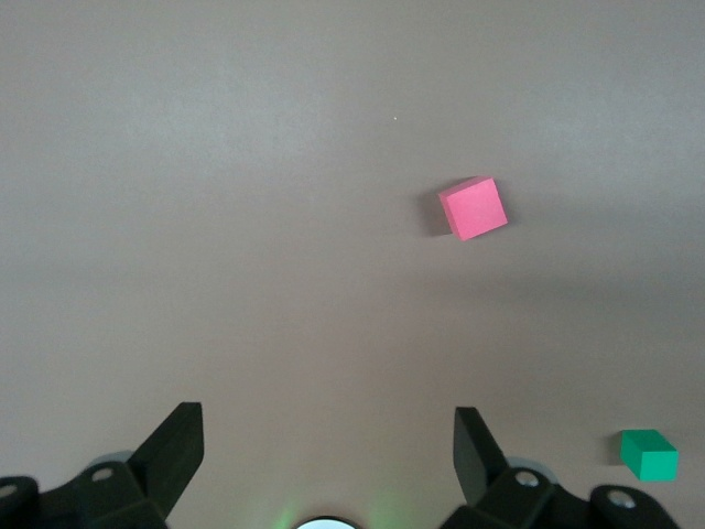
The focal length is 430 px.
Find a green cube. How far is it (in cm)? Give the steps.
Pixel: (649, 454)
Edge pixels: (648, 430), (648, 481)
Span in pixels = 481 - 430 = 51 px
True span: about 7.0 cm
Distance = focal length * true span / span in pixels = 430 * 7.0 / 51 = 59.0 cm
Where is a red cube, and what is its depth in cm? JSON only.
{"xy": [473, 208], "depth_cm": 51.4}
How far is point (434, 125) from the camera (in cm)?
54.7
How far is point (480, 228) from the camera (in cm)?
51.9
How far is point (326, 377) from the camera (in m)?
0.64
